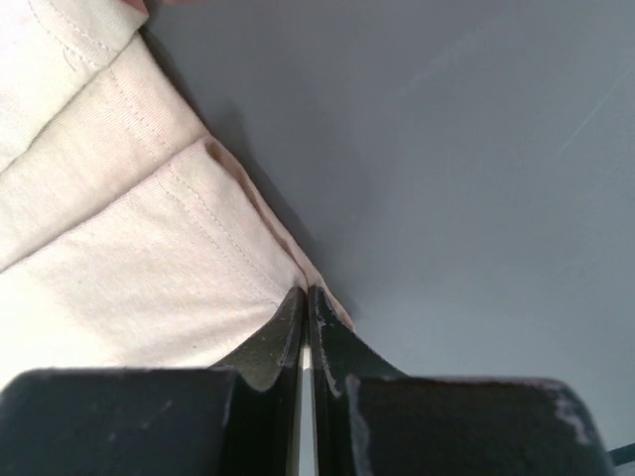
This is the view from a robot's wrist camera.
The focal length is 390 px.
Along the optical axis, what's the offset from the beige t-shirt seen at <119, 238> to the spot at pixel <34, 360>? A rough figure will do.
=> 37 millimeters
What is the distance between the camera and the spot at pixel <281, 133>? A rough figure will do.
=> 129 millimeters
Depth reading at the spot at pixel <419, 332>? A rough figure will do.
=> 156 millimeters
